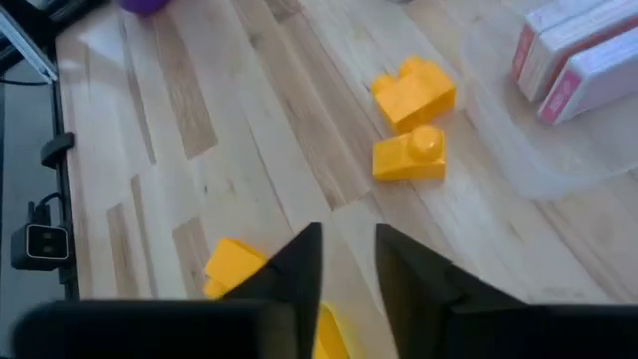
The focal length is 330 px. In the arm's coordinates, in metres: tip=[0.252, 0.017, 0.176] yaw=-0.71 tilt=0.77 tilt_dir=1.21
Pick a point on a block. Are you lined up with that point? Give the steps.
Block: pixel (413, 96)
Going straight down, the gripper lands at: (402, 278)
Gap right in the image: about 0.025 m
Gap up in the image: about 0.158 m
Image right, in the arm's axes = (cos(yaw), sin(yaw)) = (cos(-0.71), sin(-0.71)) = (0.758, -0.652)
Image up, in the arm's axes = (-sin(yaw), cos(yaw)) = (0.652, 0.758)
Move = gap right * image right + gap up * image up = 0.025 * (0.758, -0.652) + 0.158 * (0.652, 0.758) = (0.122, 0.103) m
New position = tip + move = (0.252, 0.017) + (0.122, 0.103) = (0.374, 0.120) m
Length of the move = sqrt(0.122^2 + 0.103^2) = 0.160 m
Lined up (within 0.02 m)? 0.160 >= 0.02, so no
